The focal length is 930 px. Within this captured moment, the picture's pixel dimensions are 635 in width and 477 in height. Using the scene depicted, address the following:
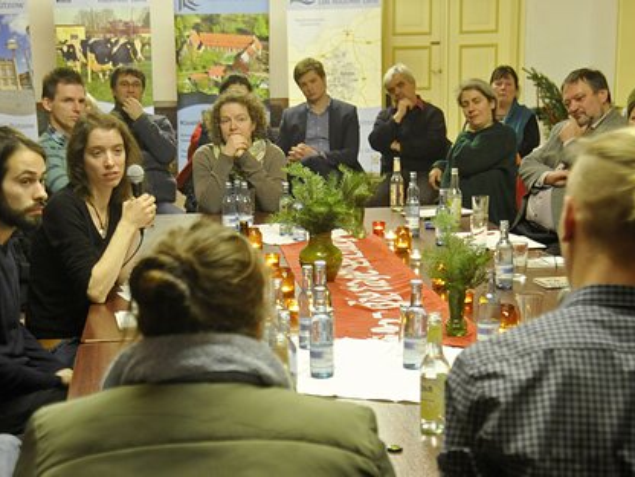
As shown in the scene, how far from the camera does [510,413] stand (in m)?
1.26

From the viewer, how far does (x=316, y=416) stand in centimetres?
122

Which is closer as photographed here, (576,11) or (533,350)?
(533,350)

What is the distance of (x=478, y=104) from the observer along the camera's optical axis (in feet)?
16.8

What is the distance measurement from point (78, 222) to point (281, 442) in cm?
224

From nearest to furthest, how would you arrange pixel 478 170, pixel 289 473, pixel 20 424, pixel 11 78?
pixel 289 473
pixel 20 424
pixel 478 170
pixel 11 78

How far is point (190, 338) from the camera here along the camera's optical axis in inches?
51.2

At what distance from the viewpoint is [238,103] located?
4.83m

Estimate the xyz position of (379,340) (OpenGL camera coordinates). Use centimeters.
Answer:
(16, -27, -247)

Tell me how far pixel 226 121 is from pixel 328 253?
184cm

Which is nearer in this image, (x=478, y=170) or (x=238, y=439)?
(x=238, y=439)

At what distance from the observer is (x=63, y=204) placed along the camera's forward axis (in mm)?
3271

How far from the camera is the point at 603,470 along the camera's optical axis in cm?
125

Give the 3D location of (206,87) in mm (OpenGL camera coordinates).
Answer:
(-956, 1299, -7968)

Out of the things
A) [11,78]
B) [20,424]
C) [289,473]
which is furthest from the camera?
[11,78]

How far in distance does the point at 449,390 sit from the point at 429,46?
754 cm

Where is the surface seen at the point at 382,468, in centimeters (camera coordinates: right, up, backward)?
(9, -31, -126)

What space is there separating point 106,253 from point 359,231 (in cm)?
88

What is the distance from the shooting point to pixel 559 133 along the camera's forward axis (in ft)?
16.9

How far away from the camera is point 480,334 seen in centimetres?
242

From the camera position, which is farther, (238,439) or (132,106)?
(132,106)

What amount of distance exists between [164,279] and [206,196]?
11.4 feet

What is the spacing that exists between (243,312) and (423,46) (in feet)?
24.6
